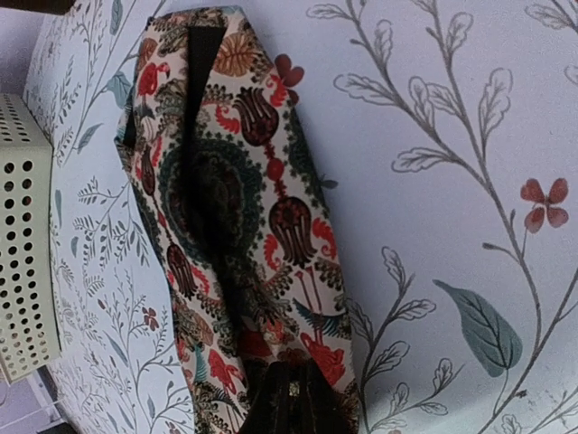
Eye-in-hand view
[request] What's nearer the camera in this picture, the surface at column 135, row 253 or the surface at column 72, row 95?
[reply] The surface at column 135, row 253 is closest.
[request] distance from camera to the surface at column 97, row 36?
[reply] The surface at column 97, row 36 sits about 139 mm away.
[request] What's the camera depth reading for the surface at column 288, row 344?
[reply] Approximately 88 mm.
